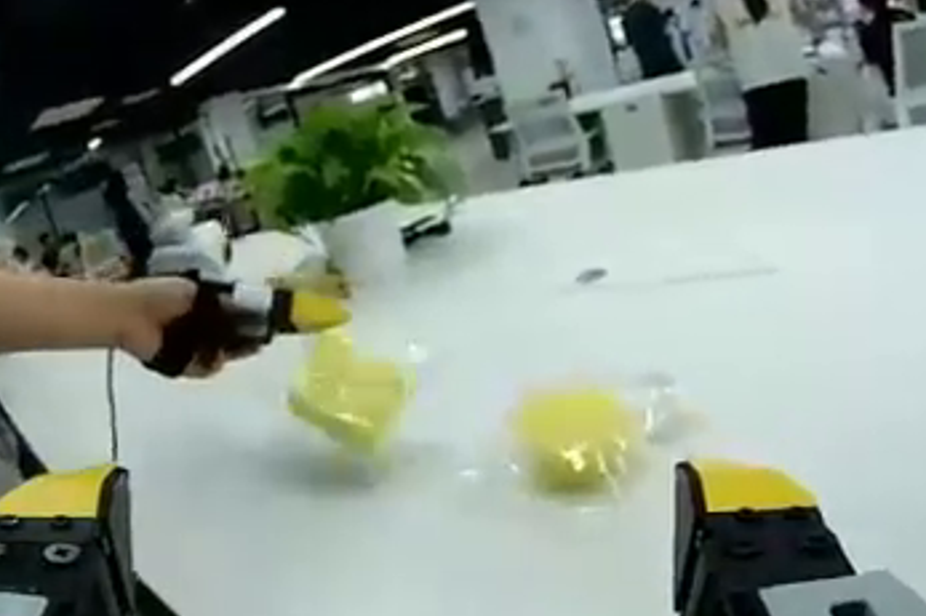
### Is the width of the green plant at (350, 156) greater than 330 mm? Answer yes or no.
No.

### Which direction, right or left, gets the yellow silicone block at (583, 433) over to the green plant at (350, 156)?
Left.

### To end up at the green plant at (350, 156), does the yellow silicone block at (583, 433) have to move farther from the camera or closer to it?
Farther.

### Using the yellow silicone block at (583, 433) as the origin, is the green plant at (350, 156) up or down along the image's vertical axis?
Up.

